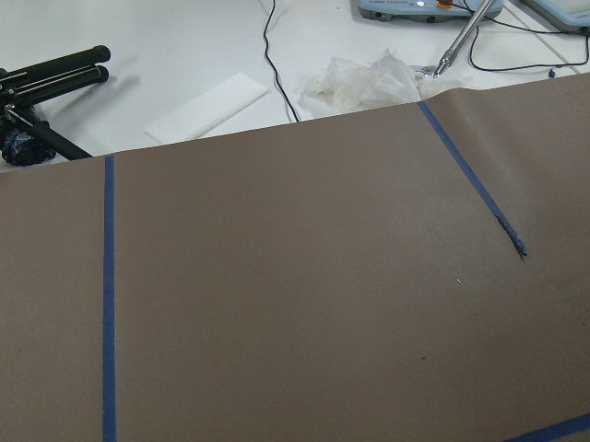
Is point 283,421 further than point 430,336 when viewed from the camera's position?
No

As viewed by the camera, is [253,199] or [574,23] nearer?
[253,199]

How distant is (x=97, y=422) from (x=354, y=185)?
1.089 ft

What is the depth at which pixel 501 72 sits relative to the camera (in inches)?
31.30

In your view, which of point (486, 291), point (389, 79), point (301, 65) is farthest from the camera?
point (301, 65)

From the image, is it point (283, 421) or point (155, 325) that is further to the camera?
point (155, 325)

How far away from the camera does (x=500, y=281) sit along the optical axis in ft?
1.349

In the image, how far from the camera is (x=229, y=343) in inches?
14.71

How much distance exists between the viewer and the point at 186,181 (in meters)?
0.484

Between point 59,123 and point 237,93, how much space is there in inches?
11.63

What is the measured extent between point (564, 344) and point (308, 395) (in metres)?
0.229

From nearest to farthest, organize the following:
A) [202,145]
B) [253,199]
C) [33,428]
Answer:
[33,428] < [253,199] < [202,145]

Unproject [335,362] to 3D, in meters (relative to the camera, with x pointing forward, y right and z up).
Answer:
(0.365, 0.034, -0.118)

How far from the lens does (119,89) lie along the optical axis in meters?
0.752

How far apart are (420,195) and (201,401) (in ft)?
1.001

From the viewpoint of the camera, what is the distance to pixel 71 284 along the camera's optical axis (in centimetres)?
40.7

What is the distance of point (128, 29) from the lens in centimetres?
87.2

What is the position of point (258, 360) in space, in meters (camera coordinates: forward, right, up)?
(0.365, -0.032, -0.117)

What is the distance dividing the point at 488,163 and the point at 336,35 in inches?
19.34

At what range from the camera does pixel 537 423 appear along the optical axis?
336 millimetres

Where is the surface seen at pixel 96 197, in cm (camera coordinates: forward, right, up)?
(47.0, -21.9, 2.8)

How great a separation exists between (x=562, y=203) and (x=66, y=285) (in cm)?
51.9

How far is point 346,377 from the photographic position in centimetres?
35.7
